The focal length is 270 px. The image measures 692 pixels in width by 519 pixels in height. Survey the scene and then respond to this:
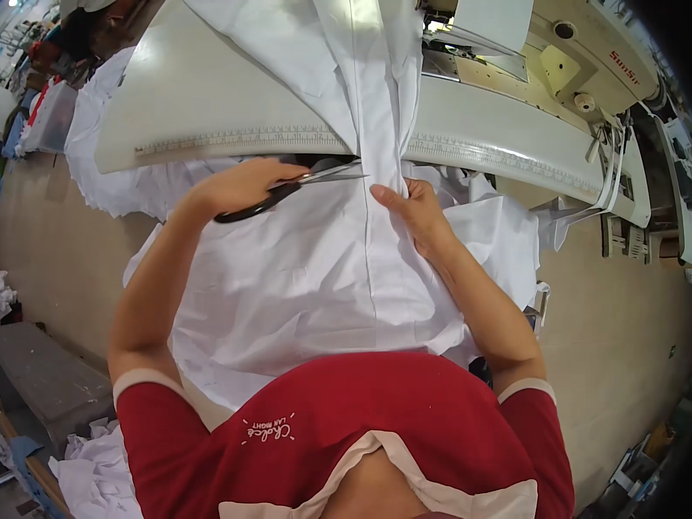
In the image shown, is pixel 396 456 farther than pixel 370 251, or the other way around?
pixel 370 251

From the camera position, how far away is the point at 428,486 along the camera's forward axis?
0.135 metres

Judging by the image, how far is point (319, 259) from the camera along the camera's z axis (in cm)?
34.8

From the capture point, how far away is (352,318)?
12.56 inches

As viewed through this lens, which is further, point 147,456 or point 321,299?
point 321,299

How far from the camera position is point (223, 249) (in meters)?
0.377

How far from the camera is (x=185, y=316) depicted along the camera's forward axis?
366mm

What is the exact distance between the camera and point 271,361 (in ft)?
1.029

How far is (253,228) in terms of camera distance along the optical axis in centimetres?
38.2

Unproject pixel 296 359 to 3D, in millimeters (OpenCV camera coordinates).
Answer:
(-57, 119, 300)

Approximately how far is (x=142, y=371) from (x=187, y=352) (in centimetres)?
34.8

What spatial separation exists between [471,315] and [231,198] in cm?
31.4

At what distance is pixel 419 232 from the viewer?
300mm

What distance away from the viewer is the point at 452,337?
298 millimetres

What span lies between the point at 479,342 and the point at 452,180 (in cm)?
28.3

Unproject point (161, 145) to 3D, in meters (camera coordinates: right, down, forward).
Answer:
(-0.270, -0.178, 0.305)

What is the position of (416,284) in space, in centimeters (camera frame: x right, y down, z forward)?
(9.6, 3.3, 35.4)

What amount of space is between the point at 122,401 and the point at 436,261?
0.385 m

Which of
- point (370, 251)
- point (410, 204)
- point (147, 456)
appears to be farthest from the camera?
point (370, 251)

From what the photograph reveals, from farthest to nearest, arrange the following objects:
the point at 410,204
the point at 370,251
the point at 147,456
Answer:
the point at 370,251
the point at 410,204
the point at 147,456

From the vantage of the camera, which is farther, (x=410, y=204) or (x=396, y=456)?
(x=410, y=204)

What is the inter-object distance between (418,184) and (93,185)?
1045 mm

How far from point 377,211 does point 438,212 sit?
7.5 cm
